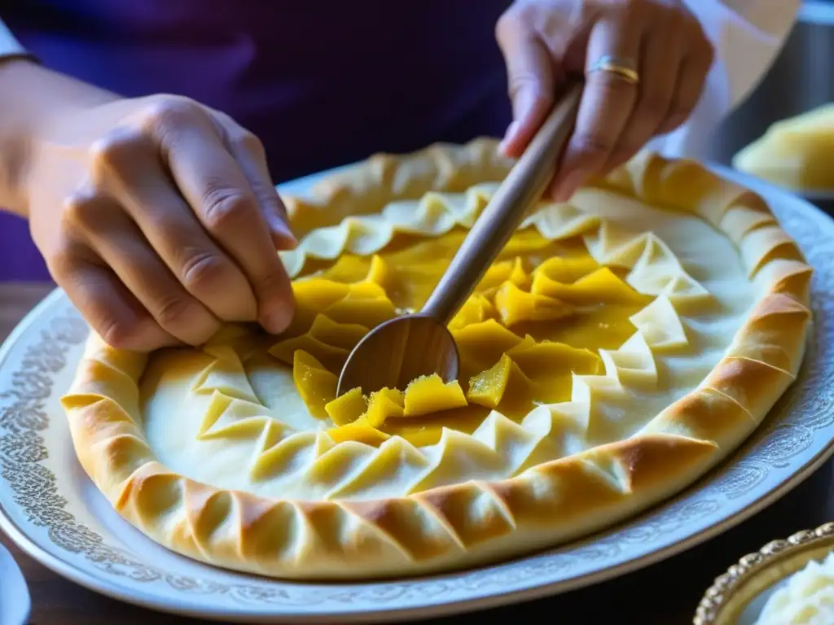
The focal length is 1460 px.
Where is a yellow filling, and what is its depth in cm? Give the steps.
Location: (489, 332)
Edge pixels: (273, 355), (650, 299)
Size in the image = sqrt((650 - 273)^2 + (355 - 299)^2) = 381 px
True size: about 16.4 cm
Depth = focal length * true size / size in the image = 1460 * 16.4 / 381 = 62.8 cm
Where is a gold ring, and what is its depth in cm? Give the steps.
Location: (617, 68)
Edge pixels: (596, 62), (638, 75)
Size in the image = sqrt((638 - 596)^2 + (75 - 62)^2) = 44 px
True size: about 2.1 cm
Depth = focal length * true size / size in the image = 1460 * 2.1 / 44 = 69.7 cm
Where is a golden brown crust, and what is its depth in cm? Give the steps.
Location: (463, 505)
Edge pixels: (118, 510), (809, 315)
Size in the image = sqrt((809 - 118)^2 + (510 - 315)^2) = 718 px
True size: about 26.2 cm
Depth = focal length * true size / size in the image = 1460 * 26.2 / 718 = 53.3 cm
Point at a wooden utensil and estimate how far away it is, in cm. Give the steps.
Location: (462, 276)
Edge pixels: (367, 393), (580, 83)
Size in the image = sqrt((580 - 367)^2 + (393 - 83)^2) = 376 px
True size: about 15.6 cm
Depth = focal length * true size / size in the image = 1460 * 15.6 / 376 = 60.6 cm
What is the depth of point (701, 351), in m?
0.606
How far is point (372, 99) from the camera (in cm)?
84.7
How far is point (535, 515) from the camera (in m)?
0.510
